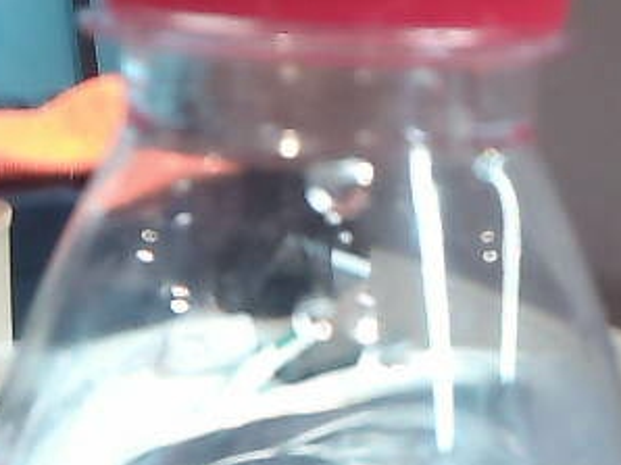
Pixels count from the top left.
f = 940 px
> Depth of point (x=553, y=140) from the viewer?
Depth: 48.9 cm.
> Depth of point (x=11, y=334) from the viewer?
Depth: 52.9 cm.
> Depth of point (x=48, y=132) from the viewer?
Depth: 64.1 cm.
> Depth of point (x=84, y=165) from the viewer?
Depth: 59.9 cm.
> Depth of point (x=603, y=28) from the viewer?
Depth: 44.5 cm.
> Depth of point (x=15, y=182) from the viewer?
Depth: 58.7 cm.
